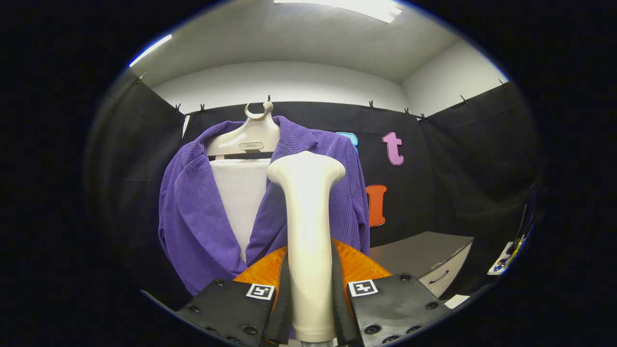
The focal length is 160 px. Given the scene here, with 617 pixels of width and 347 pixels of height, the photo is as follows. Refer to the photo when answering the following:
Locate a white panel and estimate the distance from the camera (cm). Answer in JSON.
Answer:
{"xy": [239, 193], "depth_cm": 24.6}

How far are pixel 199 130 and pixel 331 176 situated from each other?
3.933ft

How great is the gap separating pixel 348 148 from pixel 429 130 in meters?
1.336

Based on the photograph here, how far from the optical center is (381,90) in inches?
59.39

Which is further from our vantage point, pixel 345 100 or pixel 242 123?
pixel 345 100

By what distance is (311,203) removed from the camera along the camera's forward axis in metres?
0.128

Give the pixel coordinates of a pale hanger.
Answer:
(250, 137)

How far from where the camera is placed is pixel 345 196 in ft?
0.933

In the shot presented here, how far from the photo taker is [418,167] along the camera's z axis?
1.031m

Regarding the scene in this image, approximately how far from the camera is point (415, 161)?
1036 millimetres

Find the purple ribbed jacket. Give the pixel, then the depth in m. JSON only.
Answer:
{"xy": [197, 212], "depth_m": 0.207}

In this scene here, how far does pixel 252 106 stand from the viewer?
3.209 feet

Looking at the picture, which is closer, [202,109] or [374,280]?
[374,280]

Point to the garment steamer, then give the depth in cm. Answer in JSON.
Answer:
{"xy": [307, 231], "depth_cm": 11.2}

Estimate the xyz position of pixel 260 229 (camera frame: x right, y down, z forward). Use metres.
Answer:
(-0.080, 0.086, 0.221)

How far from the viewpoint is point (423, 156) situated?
41.54 inches

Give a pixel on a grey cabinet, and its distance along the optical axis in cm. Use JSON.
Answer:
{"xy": [434, 255], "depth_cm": 38.1}

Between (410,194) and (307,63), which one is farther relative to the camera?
(307,63)

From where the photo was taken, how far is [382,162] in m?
1.002

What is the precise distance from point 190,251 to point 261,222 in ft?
0.556

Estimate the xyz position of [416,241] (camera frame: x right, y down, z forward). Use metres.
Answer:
(0.481, 0.329, 0.561)

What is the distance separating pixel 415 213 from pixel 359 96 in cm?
139.2
